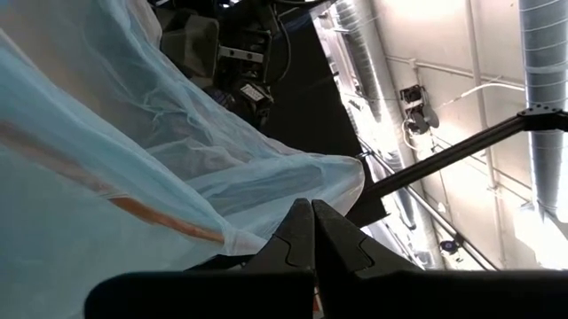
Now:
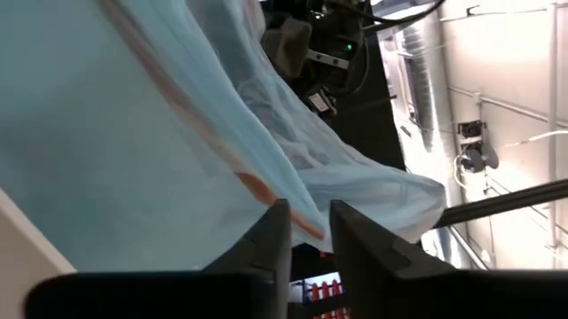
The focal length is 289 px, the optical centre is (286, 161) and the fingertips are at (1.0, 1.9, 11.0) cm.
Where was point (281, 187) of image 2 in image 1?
[166, 202]
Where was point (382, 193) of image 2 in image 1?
[303, 180]
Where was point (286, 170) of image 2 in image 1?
[167, 184]
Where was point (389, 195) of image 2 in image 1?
[310, 181]
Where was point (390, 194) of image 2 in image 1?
[311, 180]
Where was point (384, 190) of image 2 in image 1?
[305, 176]
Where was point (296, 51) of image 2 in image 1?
[206, 51]
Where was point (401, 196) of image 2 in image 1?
[321, 180]
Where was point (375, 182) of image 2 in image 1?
[294, 170]
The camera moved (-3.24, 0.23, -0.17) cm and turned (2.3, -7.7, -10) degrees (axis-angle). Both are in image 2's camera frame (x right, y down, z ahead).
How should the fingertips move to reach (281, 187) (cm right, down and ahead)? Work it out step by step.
In image 1: (166, 202)
Lens distortion: small
Without the rotation = (166, 202) rotated by (-2.3, 7.7, 10) degrees = (203, 194)
Parallax in x = 203 − 281 = -78 px
Pixels from centre = 203 − 286 = -83 px
Depth = (focal length × move right − pixels from centre × move ahead) / parallax = (289 × (-3.24) − (-83) × (-0.17)) / (-78) = (-936.36 − 14.11) / (-78) = -950.47 / (-78) = 12.2 cm
Right of the camera = (x − centre x) × depth / focal length = (281 − 286) × 12.2 / 289 = -0.2 cm
Down from the camera = (y − centre y) × depth / focal length = (187 − 161) × 12.2 / 289 = 1.1 cm
Offset = (right, down, depth) − fingertips = (-0.2, 1.1, 12.2) − (1.0, 1.9, 11.0) = (-1.2, -0.8, 1.2) cm
Between the fingers? maybe
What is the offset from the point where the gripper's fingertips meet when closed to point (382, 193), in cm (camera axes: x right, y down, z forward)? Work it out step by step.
In image 1: (303, 180)
Lens distortion: small
Without the rotation = (303, 180) rotated by (-2.3, 7.7, 10) degrees = (338, 198)
Parallax in x = 338 − 382 = -44 px
Pixels from centre = 338 − 286 = 52 px
Depth = (focal length × move right − pixels from centre × move ahead) / parallax = (289 × (-3.24) − 52 × (-0.17)) / (-44) = (-936.36 − (-8.84)) / (-44) = -927.52 / (-44) = 21.1 cm
Right of the camera = (x − centre x) × depth / focal length = (382 − 286) × 21.1 / 289 = 7.0 cm
Down from the camera = (y − centre y) × depth / focal length = (193 − 161) × 21.1 / 289 = 2.3 cm
Offset = (right, down, depth) − fingertips = (7.0, 2.3, 21.1) − (1.0, 1.9, 11.0) = (6.0, 0.4, 10.1) cm
Between the fingers? no
